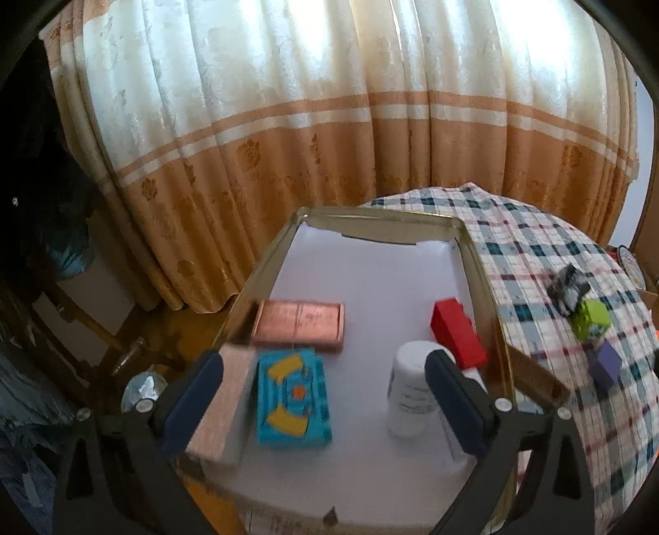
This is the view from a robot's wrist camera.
[request] For the log: distance between the surface at (418, 402) and the surface at (356, 259) (millimetres)? Return JSON.
[reply] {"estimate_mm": 184}
[request] Find a teal box and give the pixel. Return JSON.
[reply] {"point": [293, 399]}
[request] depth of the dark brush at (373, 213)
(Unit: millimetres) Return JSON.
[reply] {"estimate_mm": null}
[request] From the tray at (483, 281), how far is the surface at (204, 345) (millimetres)? Return JSON.
[reply] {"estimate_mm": 1022}
[request] From the camera's point of view, is the surface at (388, 169) more than 700 millimetres away? Return JSON.
[reply] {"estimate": false}
